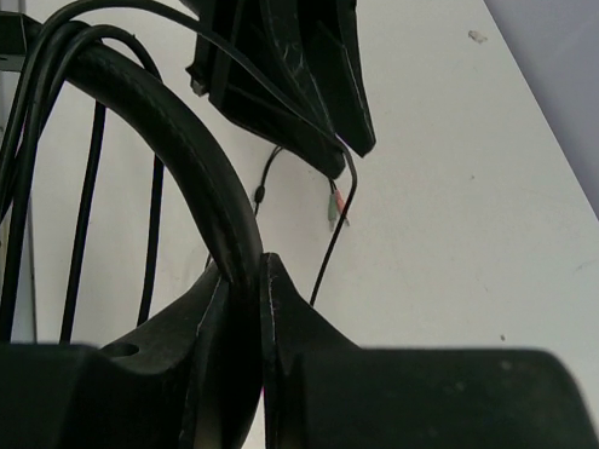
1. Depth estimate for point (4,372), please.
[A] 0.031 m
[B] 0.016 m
A
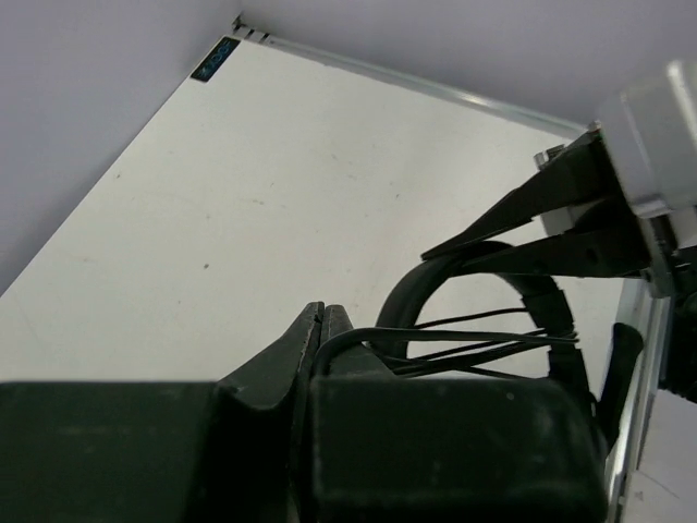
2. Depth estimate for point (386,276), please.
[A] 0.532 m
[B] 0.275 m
A
